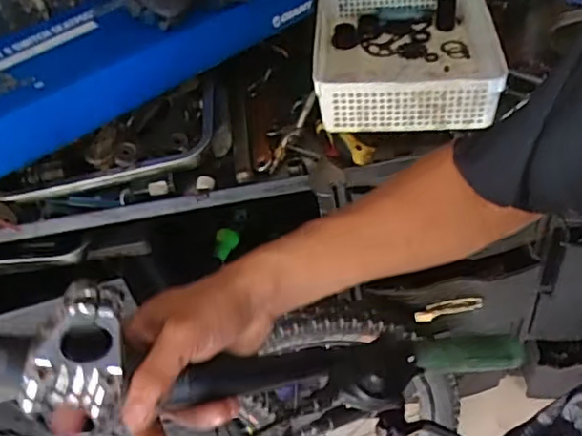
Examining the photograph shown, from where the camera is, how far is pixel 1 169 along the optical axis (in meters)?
0.673

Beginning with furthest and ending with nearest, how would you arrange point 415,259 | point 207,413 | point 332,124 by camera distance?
point 332,124 > point 415,259 > point 207,413

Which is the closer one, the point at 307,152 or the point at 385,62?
the point at 307,152

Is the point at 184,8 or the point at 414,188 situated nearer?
the point at 414,188

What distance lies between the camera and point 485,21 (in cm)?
83.2

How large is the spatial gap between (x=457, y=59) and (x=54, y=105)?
56.5 cm

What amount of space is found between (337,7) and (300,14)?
0.435 ft

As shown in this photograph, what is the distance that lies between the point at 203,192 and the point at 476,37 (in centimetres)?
47.2

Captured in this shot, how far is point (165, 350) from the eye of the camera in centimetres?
37.1

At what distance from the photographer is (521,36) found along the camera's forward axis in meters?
0.967

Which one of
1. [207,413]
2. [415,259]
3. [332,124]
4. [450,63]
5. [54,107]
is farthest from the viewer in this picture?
[450,63]

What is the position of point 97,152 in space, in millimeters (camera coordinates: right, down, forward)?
(-235, -81, 738)

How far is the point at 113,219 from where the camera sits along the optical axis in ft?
2.646

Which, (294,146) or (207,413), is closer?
(207,413)

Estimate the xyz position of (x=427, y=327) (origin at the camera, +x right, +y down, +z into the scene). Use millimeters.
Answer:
(237, 188, 1009)

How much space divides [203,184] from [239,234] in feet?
2.090

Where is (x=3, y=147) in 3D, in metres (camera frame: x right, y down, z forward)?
(-0.311, -0.078, 0.664)

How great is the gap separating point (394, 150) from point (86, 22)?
1.431 ft

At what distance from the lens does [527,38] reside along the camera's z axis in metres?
0.970

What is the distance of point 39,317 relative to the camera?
87.5 centimetres

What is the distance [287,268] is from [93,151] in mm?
416

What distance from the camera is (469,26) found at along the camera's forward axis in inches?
35.64

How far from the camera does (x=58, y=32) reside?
763 mm
